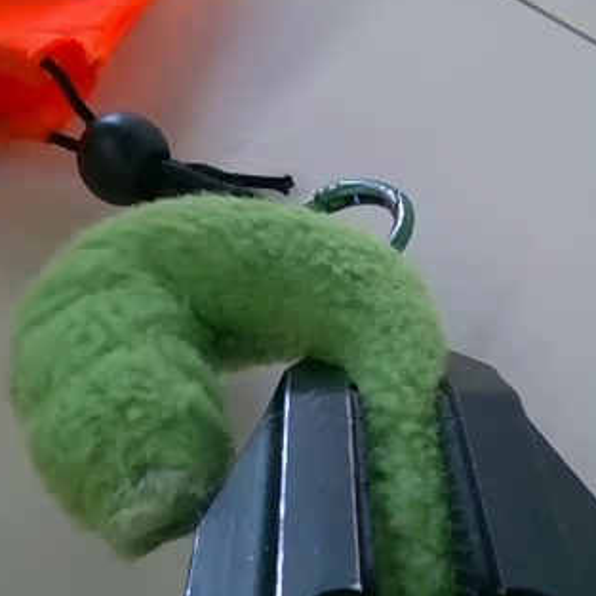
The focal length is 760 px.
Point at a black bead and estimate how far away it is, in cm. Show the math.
Location: (120, 149)
Edges: (107, 200), (137, 114)
Apparent size = sqrt((137 - 107)**2 + (200 - 114)**2) = 91 px
Actual size ~ 1.8 cm
Depth = focal length * actual size / apparent size = 760 * 1.8 / 91 = 15.0 cm
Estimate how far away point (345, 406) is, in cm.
7.4
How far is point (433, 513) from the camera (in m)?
0.066
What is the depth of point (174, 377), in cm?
7.7
